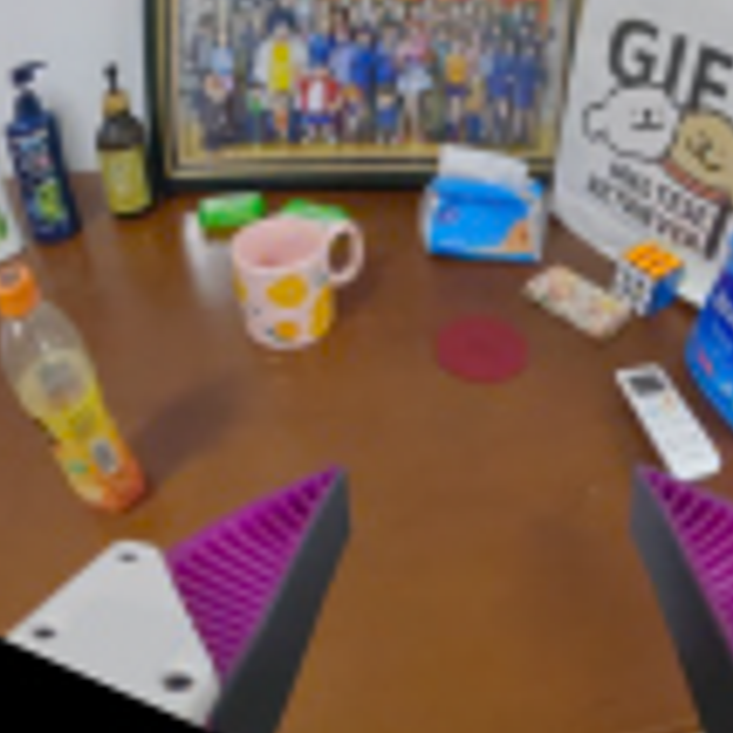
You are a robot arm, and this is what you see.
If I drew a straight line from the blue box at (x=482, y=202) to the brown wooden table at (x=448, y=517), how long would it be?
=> Roughly 377 mm
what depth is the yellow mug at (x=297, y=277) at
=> Roughly 537 mm
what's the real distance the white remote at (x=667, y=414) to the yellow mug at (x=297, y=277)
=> Roughly 354 mm
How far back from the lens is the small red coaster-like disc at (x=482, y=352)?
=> Roughly 578 mm
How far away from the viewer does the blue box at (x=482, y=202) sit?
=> Roughly 659 mm
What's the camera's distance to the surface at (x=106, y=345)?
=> Roughly 600 mm
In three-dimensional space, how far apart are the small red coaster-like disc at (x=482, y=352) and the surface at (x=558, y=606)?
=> Roughly 269 mm
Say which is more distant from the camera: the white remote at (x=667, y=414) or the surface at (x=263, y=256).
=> The surface at (x=263, y=256)
